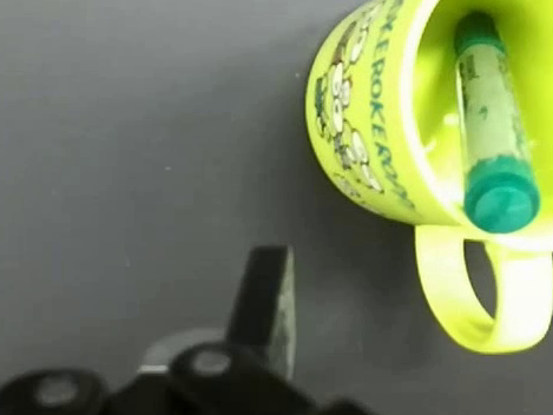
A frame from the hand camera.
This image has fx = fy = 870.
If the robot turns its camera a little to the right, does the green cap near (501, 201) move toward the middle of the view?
yes
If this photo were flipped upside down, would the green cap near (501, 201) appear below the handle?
yes
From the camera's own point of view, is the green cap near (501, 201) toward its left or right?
right
